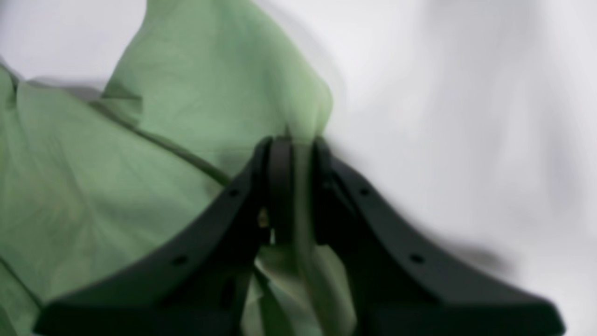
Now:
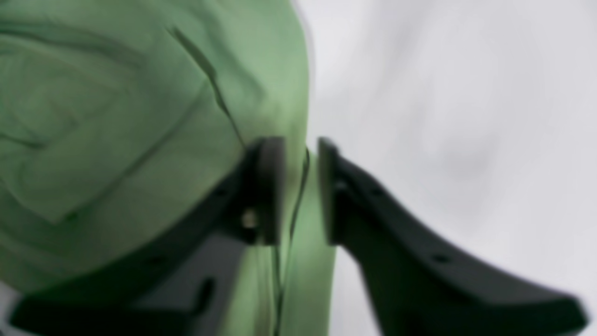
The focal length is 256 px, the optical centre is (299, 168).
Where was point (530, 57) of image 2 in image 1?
out of view
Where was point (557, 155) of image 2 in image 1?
out of view
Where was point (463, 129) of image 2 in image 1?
out of view
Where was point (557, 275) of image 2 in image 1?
out of view
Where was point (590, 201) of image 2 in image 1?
out of view
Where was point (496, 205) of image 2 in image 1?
out of view
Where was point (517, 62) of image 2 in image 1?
out of view
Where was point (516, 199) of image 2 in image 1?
out of view
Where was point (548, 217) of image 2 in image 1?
out of view
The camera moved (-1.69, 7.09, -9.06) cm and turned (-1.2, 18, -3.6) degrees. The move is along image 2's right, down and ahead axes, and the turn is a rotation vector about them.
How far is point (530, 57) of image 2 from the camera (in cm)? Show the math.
In image 1: out of view, so can't triangulate
Depth ≈ 19.9 cm
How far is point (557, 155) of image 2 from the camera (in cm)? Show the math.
In image 1: out of view, so can't triangulate
Depth ≈ 20.2 cm
